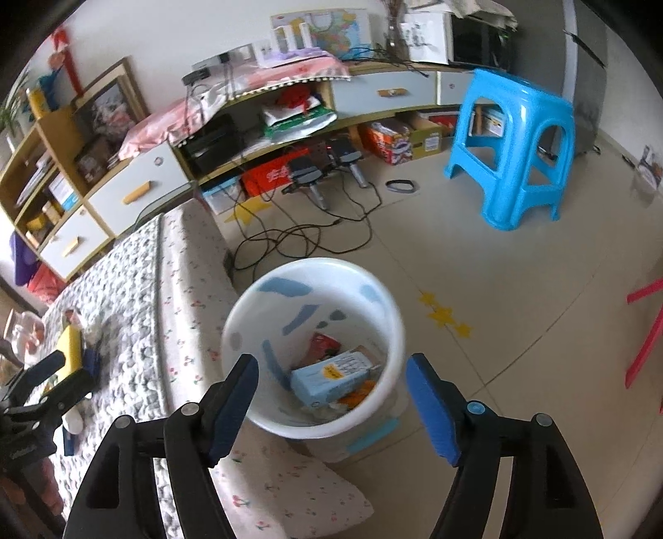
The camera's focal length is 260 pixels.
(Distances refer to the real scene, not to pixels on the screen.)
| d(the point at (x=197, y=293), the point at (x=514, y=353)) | 62.4 cm. |
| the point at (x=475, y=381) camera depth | 45.4 cm. |
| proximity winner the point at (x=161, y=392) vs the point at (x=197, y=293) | The point at (x=161, y=392). |
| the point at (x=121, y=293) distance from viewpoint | 31.1 cm. |
